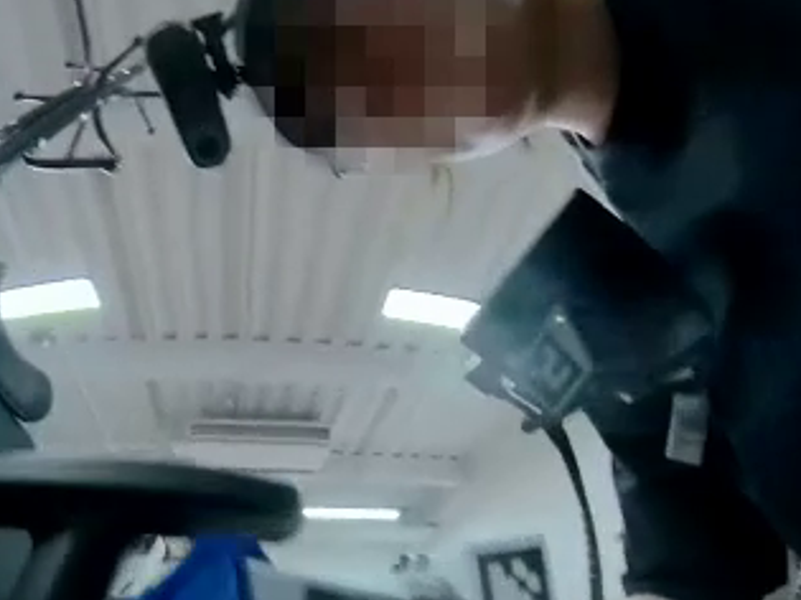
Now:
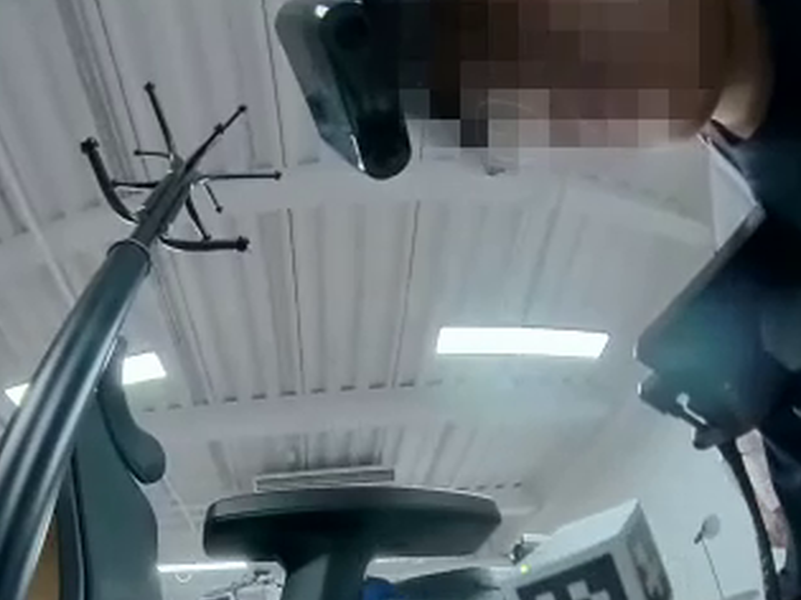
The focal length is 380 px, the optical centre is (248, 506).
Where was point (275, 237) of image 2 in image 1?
[237, 172]
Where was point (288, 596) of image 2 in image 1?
[28, 576]
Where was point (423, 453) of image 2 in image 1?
[362, 415]
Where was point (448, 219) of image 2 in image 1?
[420, 181]
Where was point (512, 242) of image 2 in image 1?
[483, 216]
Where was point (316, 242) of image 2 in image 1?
[277, 182]
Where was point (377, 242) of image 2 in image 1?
[342, 192]
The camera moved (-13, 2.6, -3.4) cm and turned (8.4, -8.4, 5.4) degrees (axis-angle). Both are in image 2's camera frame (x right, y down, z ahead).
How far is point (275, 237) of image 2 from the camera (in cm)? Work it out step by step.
Match in image 1: (237, 172)
Lens distortion: too large to triangulate
Estimated depth ≈ 201.3 cm
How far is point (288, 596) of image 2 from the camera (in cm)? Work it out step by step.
Match in image 1: (28, 576)
Lens distortion: too large to triangulate
Estimated depth ≈ 26.6 cm
